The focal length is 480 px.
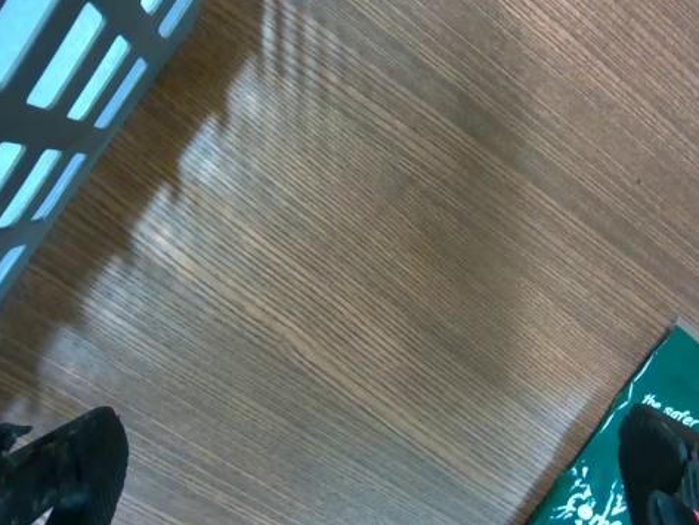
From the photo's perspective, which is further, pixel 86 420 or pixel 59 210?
pixel 59 210

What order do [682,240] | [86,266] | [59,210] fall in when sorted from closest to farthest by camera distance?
[59,210], [86,266], [682,240]

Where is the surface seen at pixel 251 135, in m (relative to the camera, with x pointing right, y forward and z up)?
(-0.043, 0.216, 0.056)

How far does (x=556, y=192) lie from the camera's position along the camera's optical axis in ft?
0.754

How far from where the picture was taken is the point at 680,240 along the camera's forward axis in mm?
238

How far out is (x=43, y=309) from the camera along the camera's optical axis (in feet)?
0.705

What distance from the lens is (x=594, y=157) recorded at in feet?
0.755

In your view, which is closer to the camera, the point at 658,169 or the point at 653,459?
the point at 653,459

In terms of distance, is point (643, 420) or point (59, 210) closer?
point (643, 420)

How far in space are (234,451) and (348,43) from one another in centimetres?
19.5

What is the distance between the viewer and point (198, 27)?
0.210 metres

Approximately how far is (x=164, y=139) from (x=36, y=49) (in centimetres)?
11.0

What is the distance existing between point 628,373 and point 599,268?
2.31 inches

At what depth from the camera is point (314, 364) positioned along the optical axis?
227 mm

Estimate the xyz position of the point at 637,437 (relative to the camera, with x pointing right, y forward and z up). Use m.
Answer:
(0.052, 0.084, -0.032)

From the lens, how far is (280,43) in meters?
0.213

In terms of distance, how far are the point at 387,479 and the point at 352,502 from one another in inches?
0.80

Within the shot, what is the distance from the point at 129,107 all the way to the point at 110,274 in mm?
74

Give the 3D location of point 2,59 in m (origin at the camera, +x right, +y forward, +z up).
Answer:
(-0.067, 0.096, 0.039)

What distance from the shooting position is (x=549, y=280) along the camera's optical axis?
23.3cm

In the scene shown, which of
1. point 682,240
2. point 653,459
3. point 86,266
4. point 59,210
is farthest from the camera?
point 682,240

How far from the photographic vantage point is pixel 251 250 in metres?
0.220

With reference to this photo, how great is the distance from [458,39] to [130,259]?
0.587 feet
